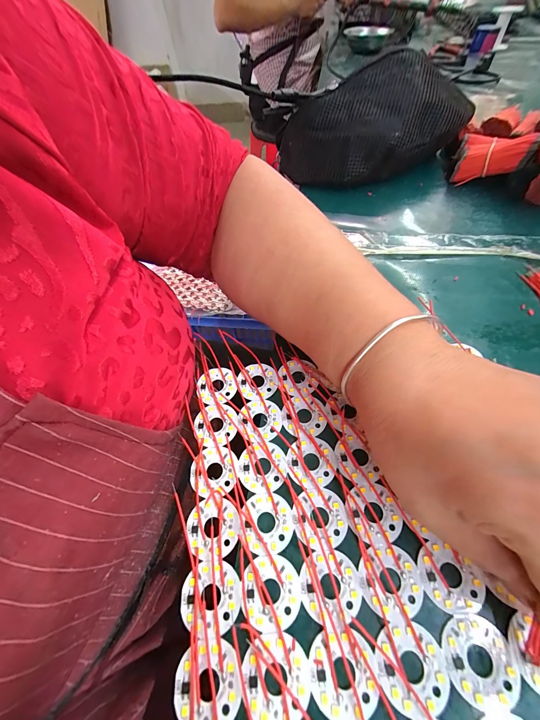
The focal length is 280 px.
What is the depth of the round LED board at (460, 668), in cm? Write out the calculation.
Opposite edges: (462, 615), (498, 709)
True size ≈ 4.5 cm
Size in pixels = √((498 - 462)² + (709 - 615)²) = 101 px
Distance from the camera = focal length · true size / size in pixels = 280 · 4.5 / 101 = 12.5 cm
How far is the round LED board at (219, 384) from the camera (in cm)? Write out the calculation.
Opposite edges: (197, 386), (237, 386)
True size ≈ 3.1 cm
Size in pixels = 237 - 197 = 40 px
Distance from the camera = focal length · true size / size in pixels = 280 · 3.1 / 40 = 21.7 cm
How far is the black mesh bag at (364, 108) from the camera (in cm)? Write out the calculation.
Opposite edges: (283, 174), (451, 80)
True size ≈ 23.4 cm
Size in pixels = √((451 - 283)² + (174 - 80)²) = 193 px
Distance from the camera = focal length · true size / size in pixels = 280 · 23.4 / 193 = 33.9 cm
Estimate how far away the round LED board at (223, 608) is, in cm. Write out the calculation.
Opposite edges: (222, 562), (222, 634)
True size ≈ 3.7 cm
Size in pixels = 634 - 562 = 72 px
Distance from the camera = focal length · true size / size in pixels = 280 · 3.7 / 72 = 14.4 cm
